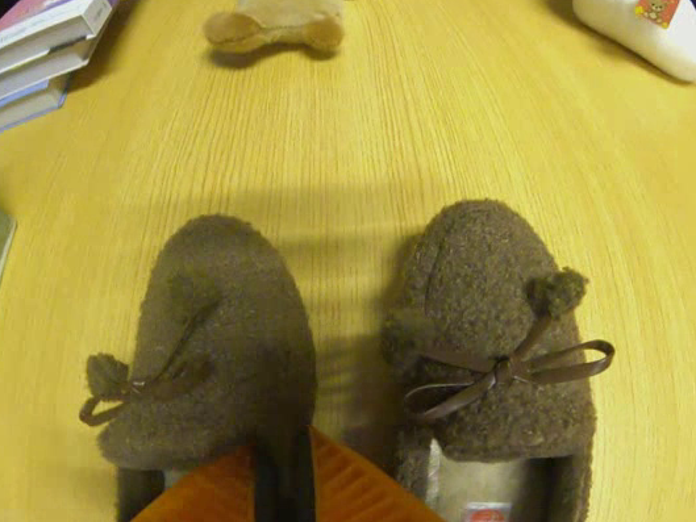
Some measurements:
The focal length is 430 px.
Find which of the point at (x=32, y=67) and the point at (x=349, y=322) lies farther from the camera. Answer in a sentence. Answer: Comparing how far the point at (x=32, y=67) and the point at (x=349, y=322) are from the camera, the farther is the point at (x=32, y=67).
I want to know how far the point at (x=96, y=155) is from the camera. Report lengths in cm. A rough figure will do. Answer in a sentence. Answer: The point at (x=96, y=155) has a depth from the camera of 31 centimeters.
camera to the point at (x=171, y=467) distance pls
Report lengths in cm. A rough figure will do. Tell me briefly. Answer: The point at (x=171, y=467) sits 12 centimeters from the camera.
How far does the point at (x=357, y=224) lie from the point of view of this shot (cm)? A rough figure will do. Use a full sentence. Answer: The distance from the camera to the point at (x=357, y=224) comes out to 26 centimeters.
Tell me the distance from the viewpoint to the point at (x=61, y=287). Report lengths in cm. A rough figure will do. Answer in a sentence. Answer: Looking through the camera, the point at (x=61, y=287) is about 25 centimeters away.
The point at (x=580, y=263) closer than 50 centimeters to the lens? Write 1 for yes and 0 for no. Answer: 1
